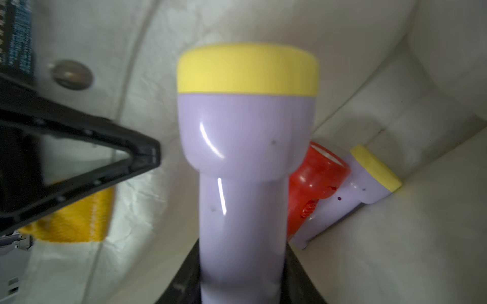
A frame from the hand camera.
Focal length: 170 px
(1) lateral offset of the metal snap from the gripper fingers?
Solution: Left 2.7 inches.
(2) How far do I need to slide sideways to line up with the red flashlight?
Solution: Right 2.4 inches.
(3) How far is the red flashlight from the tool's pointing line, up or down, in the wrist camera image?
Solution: Up 0.2 inches.
